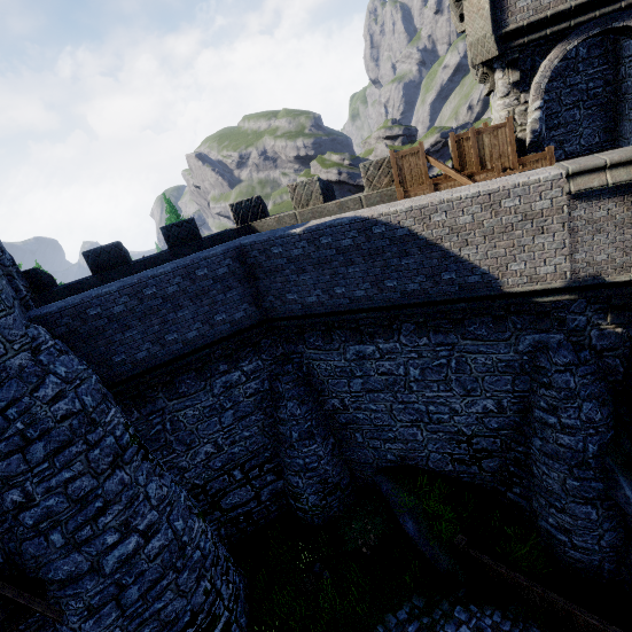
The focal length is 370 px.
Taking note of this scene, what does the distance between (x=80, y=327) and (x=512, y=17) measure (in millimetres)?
14385

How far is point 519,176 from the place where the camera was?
8.21m

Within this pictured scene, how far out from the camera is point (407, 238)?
9171 mm

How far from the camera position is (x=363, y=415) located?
1307cm

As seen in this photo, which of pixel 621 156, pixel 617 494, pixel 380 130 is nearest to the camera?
pixel 621 156

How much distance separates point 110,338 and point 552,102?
17370 mm

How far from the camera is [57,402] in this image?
8101 mm

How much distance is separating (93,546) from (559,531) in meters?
12.0

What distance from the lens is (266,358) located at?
12849mm

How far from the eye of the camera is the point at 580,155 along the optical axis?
13955mm

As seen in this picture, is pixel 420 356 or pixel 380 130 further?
pixel 380 130

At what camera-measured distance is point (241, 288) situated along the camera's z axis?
1136cm

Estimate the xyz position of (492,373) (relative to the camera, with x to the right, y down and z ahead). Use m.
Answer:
(5.05, 1.62, 10.61)

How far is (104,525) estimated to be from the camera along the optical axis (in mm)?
8645

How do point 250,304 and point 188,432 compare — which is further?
point 188,432

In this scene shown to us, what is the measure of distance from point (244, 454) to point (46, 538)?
6.28m

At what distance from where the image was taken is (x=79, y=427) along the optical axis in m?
8.34

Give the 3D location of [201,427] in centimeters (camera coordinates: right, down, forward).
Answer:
(-389, 375, 1258)

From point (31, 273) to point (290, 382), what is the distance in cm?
989

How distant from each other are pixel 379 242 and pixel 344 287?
166 centimetres

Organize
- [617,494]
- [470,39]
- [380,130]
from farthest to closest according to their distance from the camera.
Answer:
[380,130] > [470,39] > [617,494]

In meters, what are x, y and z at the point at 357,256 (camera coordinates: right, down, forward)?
(1.12, -1.63, 9.87)

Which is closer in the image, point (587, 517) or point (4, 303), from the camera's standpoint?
point (4, 303)
